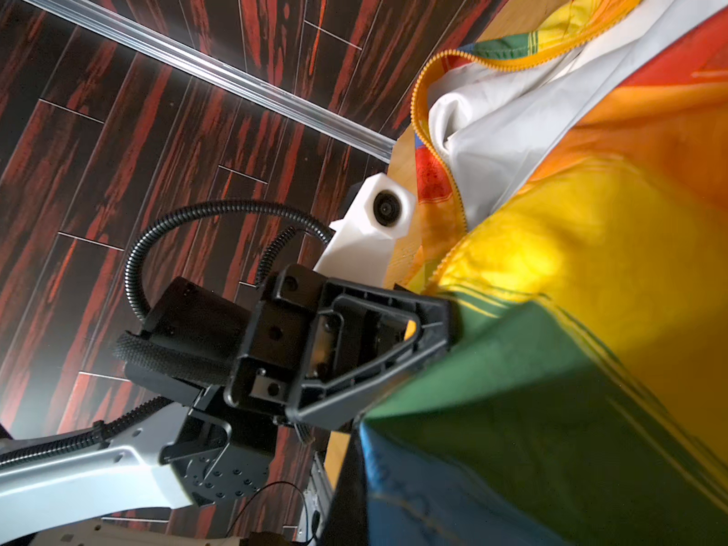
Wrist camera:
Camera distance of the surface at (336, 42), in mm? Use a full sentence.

Relative to the camera, the surface at (336, 42) sits at a depth of 561 mm.

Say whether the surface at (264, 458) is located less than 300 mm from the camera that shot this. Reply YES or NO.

YES

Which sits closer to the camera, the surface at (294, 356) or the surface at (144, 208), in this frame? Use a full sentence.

Between the surface at (144, 208) and the surface at (294, 356), the nearer to the camera turns out to be the surface at (294, 356).

